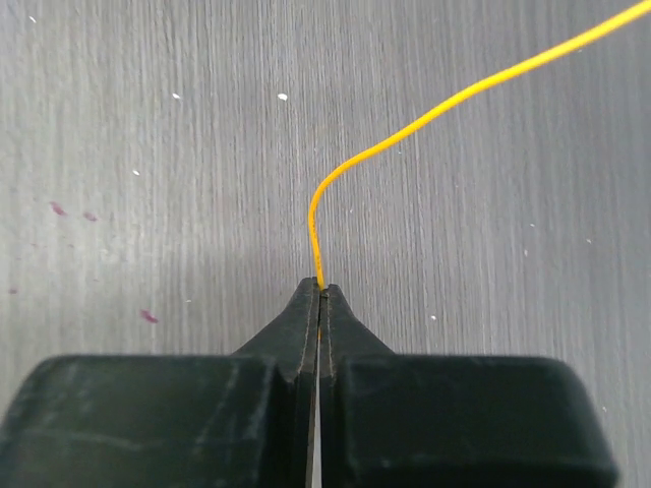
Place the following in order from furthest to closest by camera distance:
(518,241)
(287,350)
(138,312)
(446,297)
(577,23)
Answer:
(577,23), (518,241), (446,297), (138,312), (287,350)

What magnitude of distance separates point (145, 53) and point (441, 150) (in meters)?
0.195

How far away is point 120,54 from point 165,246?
4.30 inches

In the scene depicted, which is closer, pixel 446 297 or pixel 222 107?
pixel 222 107

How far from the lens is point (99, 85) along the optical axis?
0.214 meters

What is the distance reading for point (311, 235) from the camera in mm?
244

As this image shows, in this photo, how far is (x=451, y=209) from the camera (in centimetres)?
27.7

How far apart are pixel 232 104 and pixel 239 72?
0.020 m

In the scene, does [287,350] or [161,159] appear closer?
[287,350]

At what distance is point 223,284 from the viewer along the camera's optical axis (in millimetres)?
229

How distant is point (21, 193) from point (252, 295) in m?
0.130

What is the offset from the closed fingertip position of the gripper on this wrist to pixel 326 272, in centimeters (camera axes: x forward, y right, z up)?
(9.9, 0.2, 0.0)

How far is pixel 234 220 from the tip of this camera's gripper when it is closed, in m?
0.103

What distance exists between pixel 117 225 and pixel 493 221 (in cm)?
24.5

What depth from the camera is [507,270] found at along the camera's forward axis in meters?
0.289

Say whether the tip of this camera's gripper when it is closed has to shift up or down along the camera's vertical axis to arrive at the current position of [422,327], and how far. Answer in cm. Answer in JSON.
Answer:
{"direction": "down", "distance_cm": 3.9}

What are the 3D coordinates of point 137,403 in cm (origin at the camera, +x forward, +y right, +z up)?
(3.2, -1.6, -1.3)

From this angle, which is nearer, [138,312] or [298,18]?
[138,312]

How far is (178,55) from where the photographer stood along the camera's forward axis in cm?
22.7

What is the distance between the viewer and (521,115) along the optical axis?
0.300 m

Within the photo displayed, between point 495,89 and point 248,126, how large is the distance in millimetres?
186

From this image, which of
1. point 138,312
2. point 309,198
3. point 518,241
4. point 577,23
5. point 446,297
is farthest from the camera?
point 577,23

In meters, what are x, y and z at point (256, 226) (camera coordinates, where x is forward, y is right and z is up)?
(0.237, -0.042, 0.010)

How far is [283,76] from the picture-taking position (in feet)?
0.804

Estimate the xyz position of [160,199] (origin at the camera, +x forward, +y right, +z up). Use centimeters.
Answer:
(22.1, -9.3, 2.4)

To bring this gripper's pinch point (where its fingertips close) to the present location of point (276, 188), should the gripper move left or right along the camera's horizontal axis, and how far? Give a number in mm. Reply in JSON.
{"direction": "left", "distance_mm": 28}

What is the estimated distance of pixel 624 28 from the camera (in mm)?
336
